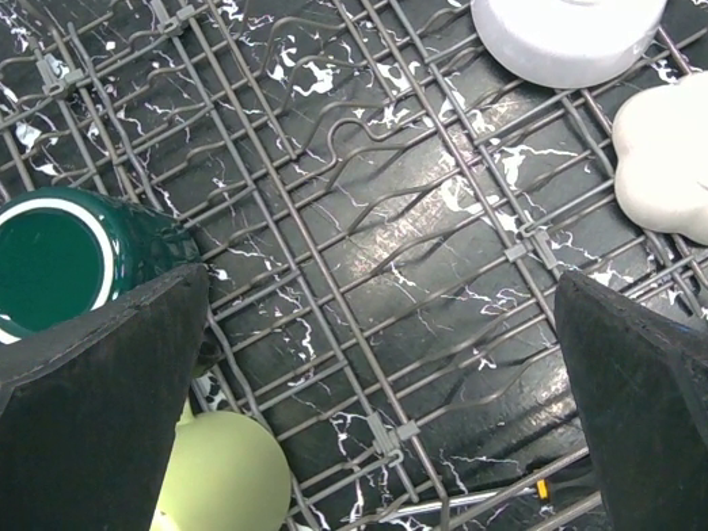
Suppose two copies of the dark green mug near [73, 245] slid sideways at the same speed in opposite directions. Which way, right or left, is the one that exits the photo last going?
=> right
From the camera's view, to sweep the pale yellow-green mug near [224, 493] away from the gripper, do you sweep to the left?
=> yes
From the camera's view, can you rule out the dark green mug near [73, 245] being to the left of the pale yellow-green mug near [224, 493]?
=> no
